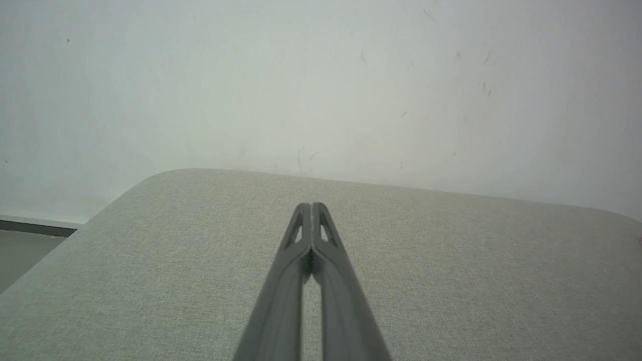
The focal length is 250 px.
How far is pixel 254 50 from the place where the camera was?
20.57 inches

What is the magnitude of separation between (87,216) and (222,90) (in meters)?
0.647

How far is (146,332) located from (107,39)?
616 millimetres

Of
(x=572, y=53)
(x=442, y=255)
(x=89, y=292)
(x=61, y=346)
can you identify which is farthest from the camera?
(x=572, y=53)

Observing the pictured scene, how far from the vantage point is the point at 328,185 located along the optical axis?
17.97 inches

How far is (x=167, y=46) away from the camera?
0.523 meters

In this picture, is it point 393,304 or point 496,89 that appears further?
point 496,89

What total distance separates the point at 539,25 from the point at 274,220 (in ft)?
2.122

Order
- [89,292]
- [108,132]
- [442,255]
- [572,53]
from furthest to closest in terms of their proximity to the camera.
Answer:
[108,132], [572,53], [442,255], [89,292]

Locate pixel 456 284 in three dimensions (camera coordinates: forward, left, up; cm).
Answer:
(26.0, -14.7, -11.8)

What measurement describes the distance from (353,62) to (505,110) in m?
0.374

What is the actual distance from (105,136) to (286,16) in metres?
0.557

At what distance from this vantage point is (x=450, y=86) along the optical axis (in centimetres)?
54.5

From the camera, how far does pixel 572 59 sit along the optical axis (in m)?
0.509

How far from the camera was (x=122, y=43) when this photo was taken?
1.714 feet

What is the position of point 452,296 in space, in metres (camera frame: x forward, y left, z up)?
(0.247, -0.135, -0.125)

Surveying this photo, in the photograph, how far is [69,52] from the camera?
533mm

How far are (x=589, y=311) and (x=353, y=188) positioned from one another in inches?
12.91

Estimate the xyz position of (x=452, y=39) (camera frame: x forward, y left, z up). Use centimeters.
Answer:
(50.1, -27.6, 27.6)

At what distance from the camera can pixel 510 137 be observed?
23.51 inches

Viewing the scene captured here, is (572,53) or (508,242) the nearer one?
(508,242)

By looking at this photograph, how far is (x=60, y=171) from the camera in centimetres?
69.2

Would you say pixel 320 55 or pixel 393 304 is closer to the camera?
pixel 393 304
